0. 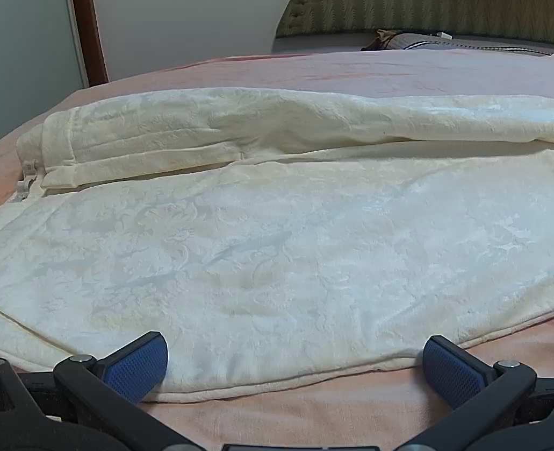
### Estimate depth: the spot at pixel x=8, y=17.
88.9 cm

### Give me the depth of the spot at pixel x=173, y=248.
21.0 cm

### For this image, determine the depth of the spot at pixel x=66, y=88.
128.8 cm

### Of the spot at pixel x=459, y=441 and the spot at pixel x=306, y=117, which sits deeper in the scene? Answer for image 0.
The spot at pixel x=306, y=117

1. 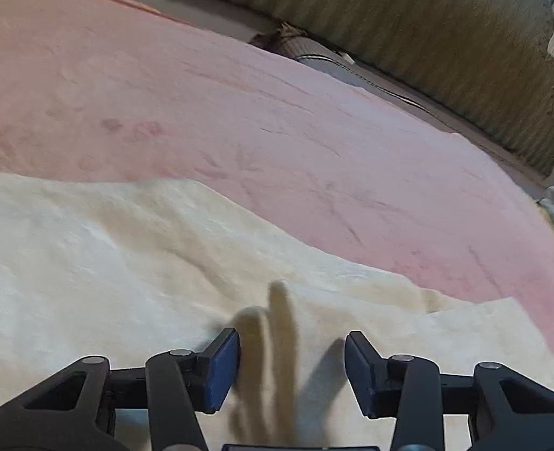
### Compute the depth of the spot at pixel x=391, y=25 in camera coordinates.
131.5 cm

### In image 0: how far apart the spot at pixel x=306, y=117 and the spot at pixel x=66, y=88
137.4 cm

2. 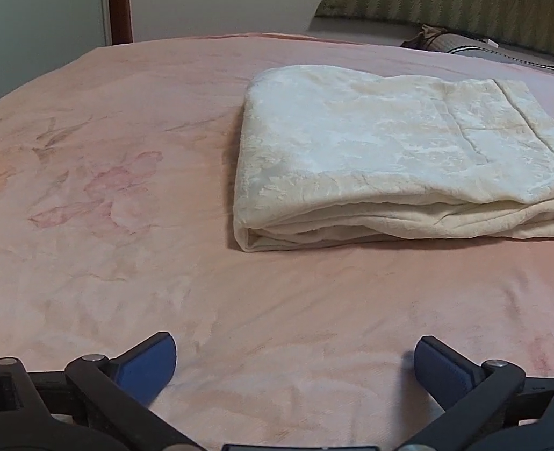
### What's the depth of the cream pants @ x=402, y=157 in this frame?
23.6 cm

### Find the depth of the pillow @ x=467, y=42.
105.9 cm

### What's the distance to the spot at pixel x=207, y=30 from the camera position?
138.0 cm

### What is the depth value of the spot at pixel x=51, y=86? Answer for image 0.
118.5 cm

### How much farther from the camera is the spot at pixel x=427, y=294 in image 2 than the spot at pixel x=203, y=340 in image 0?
2.9 cm

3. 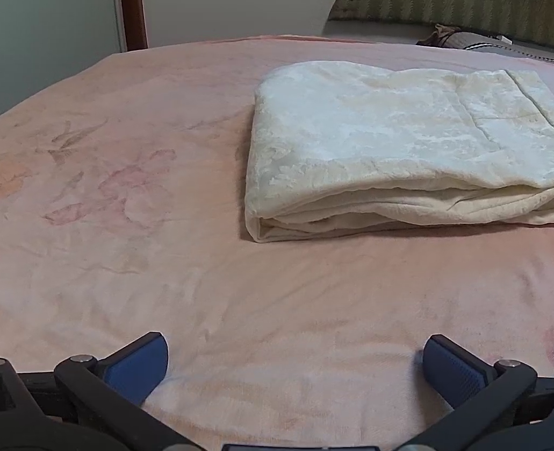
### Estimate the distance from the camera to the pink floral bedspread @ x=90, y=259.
19.3 cm

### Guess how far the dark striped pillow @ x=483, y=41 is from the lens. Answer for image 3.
103.5 cm

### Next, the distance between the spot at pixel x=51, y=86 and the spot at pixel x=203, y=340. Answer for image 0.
139.8 cm

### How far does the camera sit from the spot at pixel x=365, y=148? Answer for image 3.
22.1 cm

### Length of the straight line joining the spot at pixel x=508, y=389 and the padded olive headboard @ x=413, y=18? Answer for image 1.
154.7 cm

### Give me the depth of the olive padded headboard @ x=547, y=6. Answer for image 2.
110.6 cm

